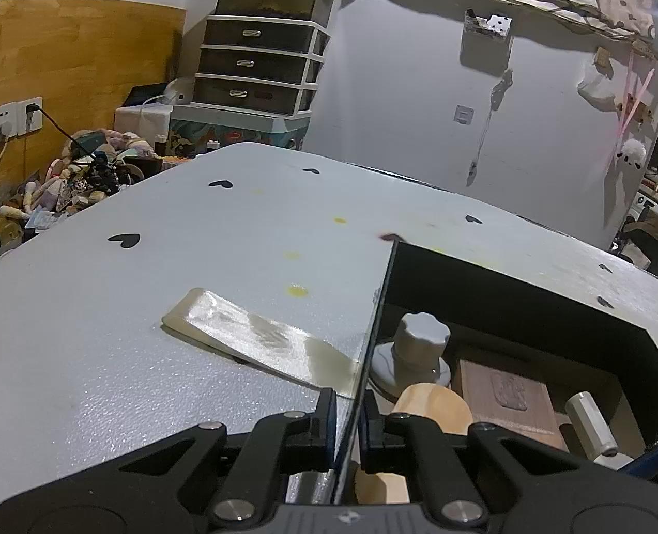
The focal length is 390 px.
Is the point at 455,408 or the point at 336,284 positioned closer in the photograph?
the point at 455,408

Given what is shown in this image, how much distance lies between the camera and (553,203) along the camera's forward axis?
1093 millimetres

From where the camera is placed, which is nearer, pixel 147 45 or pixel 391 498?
pixel 391 498

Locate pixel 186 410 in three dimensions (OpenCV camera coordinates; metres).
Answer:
(-0.068, 0.066, 0.164)

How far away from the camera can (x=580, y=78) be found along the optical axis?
89.8 centimetres

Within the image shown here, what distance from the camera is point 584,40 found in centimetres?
83.7

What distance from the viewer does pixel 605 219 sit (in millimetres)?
1054

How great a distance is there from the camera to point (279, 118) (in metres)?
0.96

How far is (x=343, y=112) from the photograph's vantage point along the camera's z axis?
116.0 cm

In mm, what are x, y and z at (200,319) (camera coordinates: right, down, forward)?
(-74, 29, 212)

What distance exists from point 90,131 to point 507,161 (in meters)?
1.21

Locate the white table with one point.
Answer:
(142,293)

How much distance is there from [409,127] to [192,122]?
0.64 meters

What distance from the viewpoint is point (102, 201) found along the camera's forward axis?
351 mm

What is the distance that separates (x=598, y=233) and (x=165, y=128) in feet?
4.57

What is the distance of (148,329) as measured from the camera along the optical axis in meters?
0.21

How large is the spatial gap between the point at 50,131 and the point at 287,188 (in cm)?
77.0

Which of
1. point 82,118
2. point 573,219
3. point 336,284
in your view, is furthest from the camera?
point 573,219
